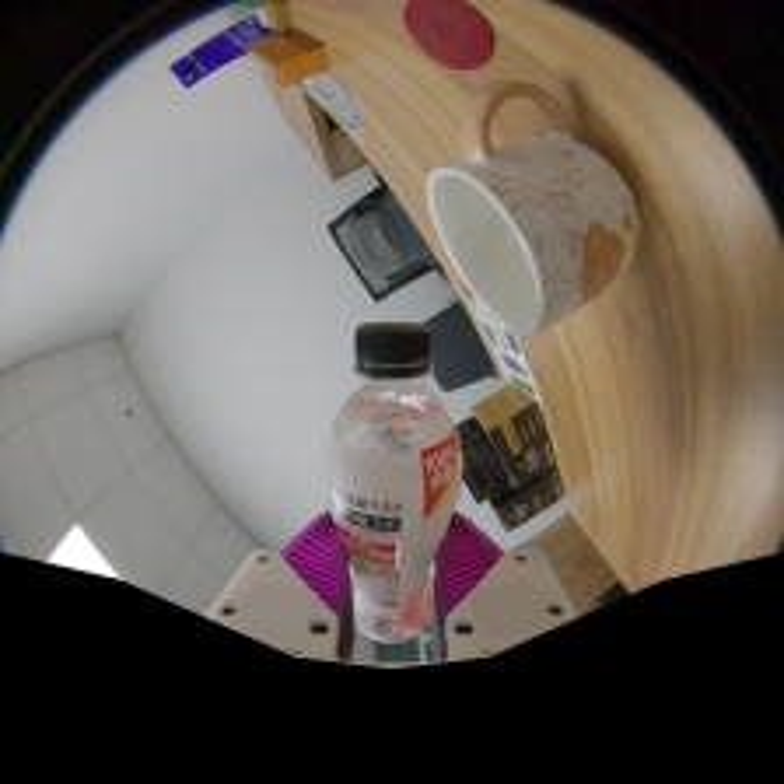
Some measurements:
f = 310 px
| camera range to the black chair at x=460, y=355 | 55 in |
